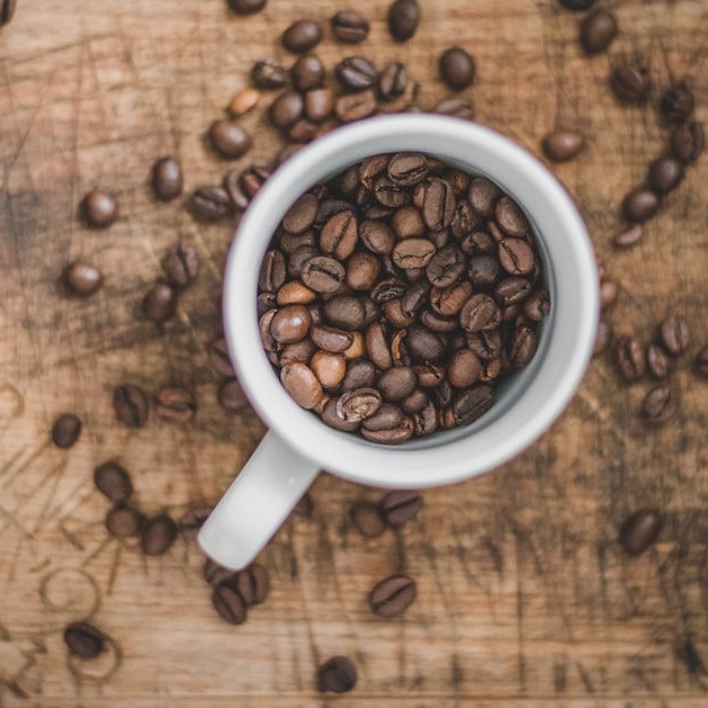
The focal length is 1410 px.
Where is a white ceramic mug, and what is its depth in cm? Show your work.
Pixel: (414, 455)
Endpoints: (215, 559), (539, 164)
Apparent size = sqrt((539 - 215)^2 + (559 - 164)^2) = 511 px
True size: about 11.8 cm
Distance = focal length * true size / apparent size = 1410 * 11.8 / 511 = 32.6 cm
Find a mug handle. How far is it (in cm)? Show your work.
Pixel: (257, 503)
Endpoints: (215, 561), (295, 450)
Apparent size = sqrt((295 - 215)^2 + (561 - 450)^2) = 137 px
True size: about 3.1 cm
Distance = focal length * true size / apparent size = 1410 * 3.1 / 137 = 31.9 cm
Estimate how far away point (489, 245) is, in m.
0.348
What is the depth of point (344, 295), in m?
0.352
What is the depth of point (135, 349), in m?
0.394
